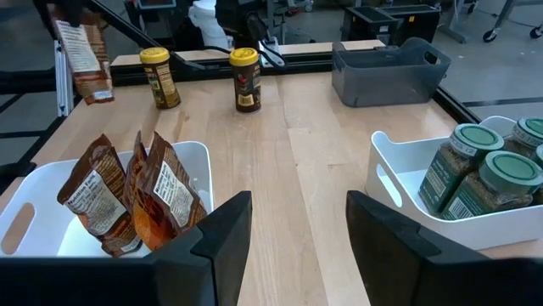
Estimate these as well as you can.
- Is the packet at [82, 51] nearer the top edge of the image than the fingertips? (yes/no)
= Yes.
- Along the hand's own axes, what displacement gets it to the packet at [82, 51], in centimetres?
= 26.3 to the left, 5.6 up, 28.7 forward
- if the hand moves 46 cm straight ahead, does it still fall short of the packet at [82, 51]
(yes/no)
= No.
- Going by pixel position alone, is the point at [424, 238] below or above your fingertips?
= Below.
